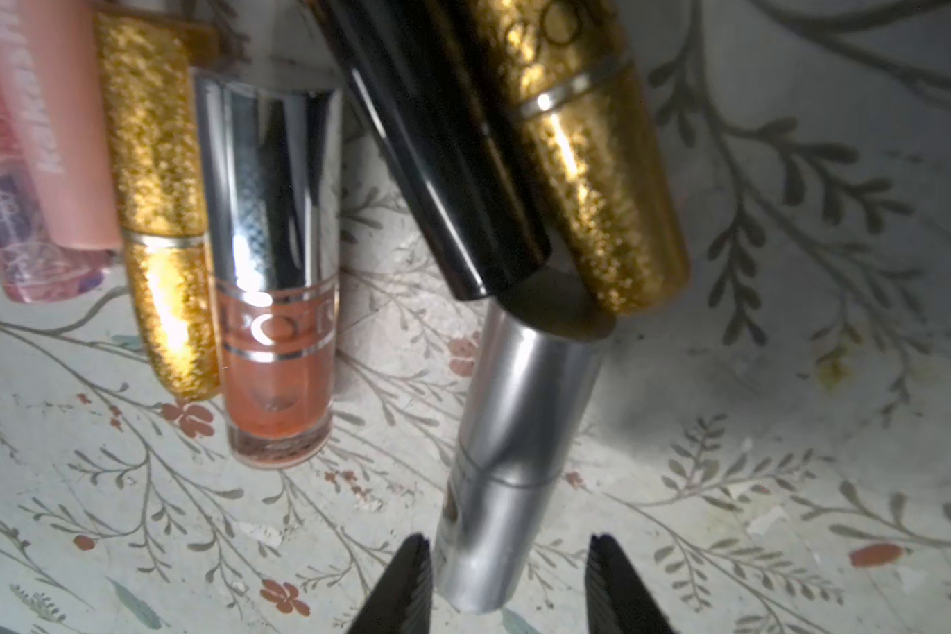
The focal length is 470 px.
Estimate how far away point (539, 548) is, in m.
0.13
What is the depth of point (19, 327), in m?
0.13
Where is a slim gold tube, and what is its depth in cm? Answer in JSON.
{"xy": [149, 47], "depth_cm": 7.3}
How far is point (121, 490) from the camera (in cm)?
15.0
